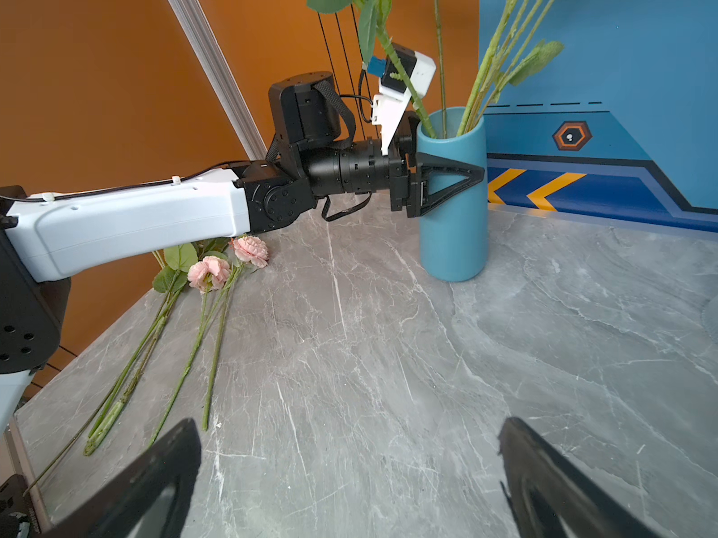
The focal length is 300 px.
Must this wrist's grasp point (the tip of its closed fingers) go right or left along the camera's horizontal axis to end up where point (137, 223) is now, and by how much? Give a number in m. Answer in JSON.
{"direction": "left", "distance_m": 0.196}

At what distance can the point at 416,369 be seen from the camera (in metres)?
0.399

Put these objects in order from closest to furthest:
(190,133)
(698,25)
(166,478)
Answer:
(166,478) → (698,25) → (190,133)

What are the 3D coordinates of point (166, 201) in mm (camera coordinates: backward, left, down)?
(-271, 177, -59)

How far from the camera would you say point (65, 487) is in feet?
1.364

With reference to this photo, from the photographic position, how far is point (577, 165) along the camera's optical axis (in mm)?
474

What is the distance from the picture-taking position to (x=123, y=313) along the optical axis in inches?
27.19

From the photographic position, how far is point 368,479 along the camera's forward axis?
334 mm

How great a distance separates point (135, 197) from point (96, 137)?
49.2 cm

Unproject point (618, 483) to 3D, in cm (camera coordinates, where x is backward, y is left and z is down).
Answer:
(-28.5, -23.3, 18.0)

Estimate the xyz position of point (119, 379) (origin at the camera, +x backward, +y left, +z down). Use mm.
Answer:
(-510, 409, 177)

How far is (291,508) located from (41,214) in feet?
1.149

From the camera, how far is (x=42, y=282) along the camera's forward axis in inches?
9.52

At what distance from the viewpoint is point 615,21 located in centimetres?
35.1

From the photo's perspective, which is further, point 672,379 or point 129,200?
point 672,379

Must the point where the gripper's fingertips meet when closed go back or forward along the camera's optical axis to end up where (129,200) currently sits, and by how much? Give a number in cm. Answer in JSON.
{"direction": "forward", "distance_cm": 16.3}

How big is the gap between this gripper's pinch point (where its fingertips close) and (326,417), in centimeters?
32.1

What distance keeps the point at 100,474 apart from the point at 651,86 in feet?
2.816

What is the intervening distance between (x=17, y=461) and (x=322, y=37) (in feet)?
2.727

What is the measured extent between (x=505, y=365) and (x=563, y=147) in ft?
1.074

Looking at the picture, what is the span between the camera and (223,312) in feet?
1.824

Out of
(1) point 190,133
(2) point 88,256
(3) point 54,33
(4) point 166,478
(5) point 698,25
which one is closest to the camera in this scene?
(4) point 166,478

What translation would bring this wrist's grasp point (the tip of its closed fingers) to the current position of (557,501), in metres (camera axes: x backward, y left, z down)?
(0.024, -0.049, 0.002)

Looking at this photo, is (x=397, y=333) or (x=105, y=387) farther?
(x=105, y=387)

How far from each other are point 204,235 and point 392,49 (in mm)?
241

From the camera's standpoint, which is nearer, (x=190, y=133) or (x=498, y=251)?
(x=498, y=251)

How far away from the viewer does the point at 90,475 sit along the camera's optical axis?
418 mm
